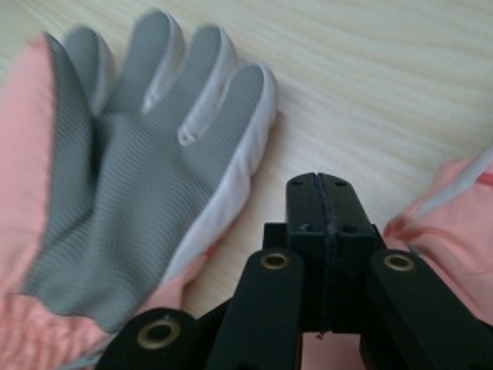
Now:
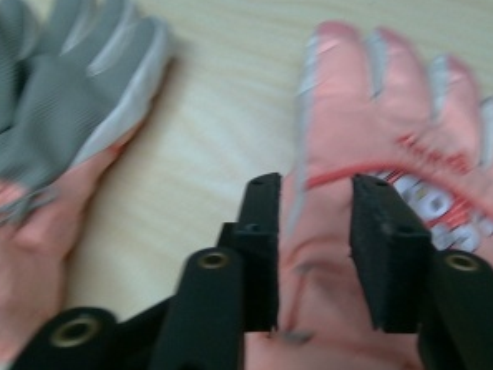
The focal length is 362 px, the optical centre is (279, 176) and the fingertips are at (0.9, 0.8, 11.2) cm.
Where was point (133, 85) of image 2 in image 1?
[235, 161]
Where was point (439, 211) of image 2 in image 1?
out of view
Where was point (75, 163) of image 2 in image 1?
[164, 281]
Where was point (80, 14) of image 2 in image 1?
[164, 55]
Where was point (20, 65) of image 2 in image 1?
[95, 127]
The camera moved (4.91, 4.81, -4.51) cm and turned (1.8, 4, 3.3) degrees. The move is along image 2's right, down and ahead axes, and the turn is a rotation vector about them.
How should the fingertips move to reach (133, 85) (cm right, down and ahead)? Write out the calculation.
Match in image 1: (235, 161)
Lens distortion: small
Without the rotation = (235, 161) rotated by (-1.8, -4, -3.3) degrees = (209, 176)
Shift in y = 176 − 85 = 91 px
Pixels from centre = 176 − 176 = 0 px
Depth = (focal length × move down − pixels from centre × move ahead) ÷ shift = (362 × 4.81 − 0 × (-4.51)) ÷ 91 = (1741.22 − 0) ÷ 91 = 1741.22 ÷ 91 = 19.1 cm
Right of the camera = (x − centre x) × depth ÷ focal length = (133 − 279) × 19.1 ÷ 362 = -7.7 cm
Down from the camera = (y − centre y) × depth ÷ focal length = (85 − 176) × 19.1 ÷ 362 = -4.8 cm
Offset = (right, down, depth) − fingertips = (-7.7, -4.8, 19.1) − (0.9, 0.8, 11.2) = (-8.6, -5.6, 7.9) cm
Between the fingers? no
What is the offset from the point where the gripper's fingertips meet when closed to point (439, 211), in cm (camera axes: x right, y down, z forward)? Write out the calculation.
Match in image 1: out of view, so can't triangulate
Estimated depth ≈ 13.2 cm
Right of the camera = (x − centre x) × depth ÷ focal length = (439 − 279) × 13.2 ÷ 362 = 5.8 cm
Down from the camera = (y − centre y) × depth ÷ focal length = (211 − 176) × 13.2 ÷ 362 = 1.3 cm
Offset = (right, down, depth) − fingertips = (5.8, 1.3, 13.2) − (0.9, 0.8, 11.2) = (4.9, 0.5, 2.0) cm
Between the fingers? no
